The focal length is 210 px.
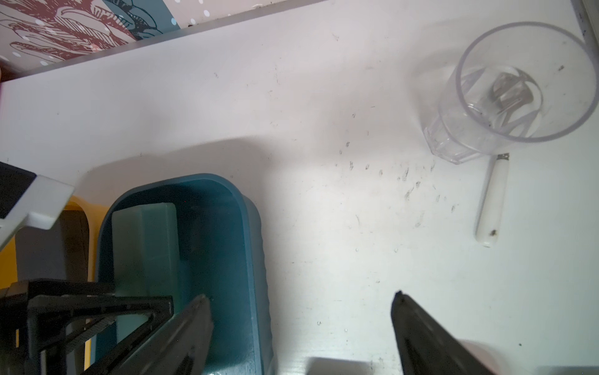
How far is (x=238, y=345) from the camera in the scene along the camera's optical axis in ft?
0.76

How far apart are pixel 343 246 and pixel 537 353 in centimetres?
18.7

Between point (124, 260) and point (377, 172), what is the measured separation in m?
0.27

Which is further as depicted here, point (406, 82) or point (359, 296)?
point (406, 82)

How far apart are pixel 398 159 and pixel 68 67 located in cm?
55.7

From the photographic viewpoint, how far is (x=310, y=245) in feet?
0.78

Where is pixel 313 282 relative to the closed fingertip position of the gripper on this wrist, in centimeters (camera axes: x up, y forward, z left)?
(-4.8, 13.6, -1.4)

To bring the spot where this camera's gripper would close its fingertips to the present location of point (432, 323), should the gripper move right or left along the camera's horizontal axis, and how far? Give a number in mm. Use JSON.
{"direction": "right", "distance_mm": 47}

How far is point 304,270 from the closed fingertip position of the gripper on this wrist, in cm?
14.4

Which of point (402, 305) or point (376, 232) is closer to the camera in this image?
point (402, 305)

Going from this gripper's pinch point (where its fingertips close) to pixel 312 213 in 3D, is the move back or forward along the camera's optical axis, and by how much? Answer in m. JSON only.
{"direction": "forward", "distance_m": 0.148}

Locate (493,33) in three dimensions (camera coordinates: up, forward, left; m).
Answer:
(0.103, 0.152, -0.141)

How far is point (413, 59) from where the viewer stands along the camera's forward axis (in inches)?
9.97

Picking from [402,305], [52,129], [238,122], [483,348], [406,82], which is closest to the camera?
[402,305]

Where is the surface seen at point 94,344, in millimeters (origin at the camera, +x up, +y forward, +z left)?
(-142, 201, 196)

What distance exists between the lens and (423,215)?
222mm

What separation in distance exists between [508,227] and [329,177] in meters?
0.18

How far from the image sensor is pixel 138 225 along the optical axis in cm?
19.4

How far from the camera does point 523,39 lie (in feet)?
0.51

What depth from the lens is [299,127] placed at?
0.27m

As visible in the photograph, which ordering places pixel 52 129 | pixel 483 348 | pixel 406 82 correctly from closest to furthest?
pixel 483 348 < pixel 406 82 < pixel 52 129

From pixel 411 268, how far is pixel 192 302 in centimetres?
20.6

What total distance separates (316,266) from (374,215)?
0.08 m

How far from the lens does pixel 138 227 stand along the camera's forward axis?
0.636 feet

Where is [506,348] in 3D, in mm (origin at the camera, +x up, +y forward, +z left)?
(-139, 192, -189)

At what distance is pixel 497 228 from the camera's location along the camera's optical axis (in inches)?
7.96
